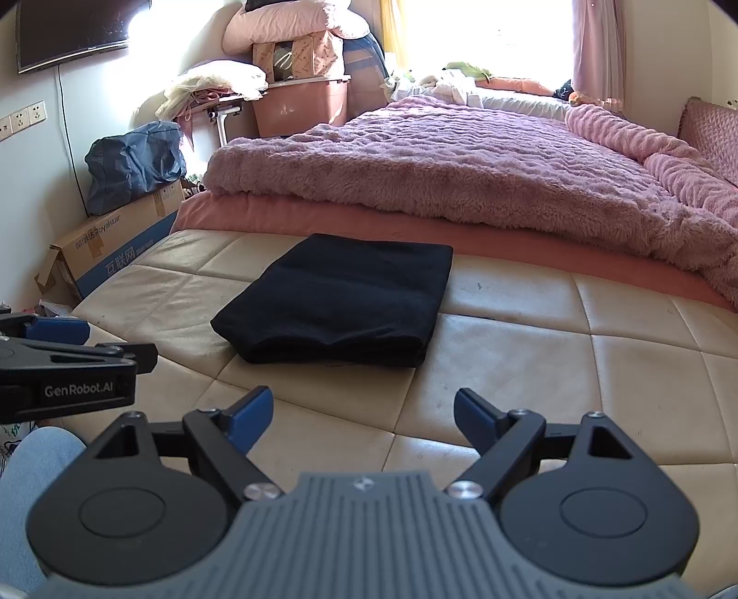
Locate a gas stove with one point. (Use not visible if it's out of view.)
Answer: not visible
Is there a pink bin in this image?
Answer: yep
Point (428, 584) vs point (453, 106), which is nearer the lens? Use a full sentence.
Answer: In the comparison between point (428, 584) and point (453, 106), the closer to the camera is point (428, 584).
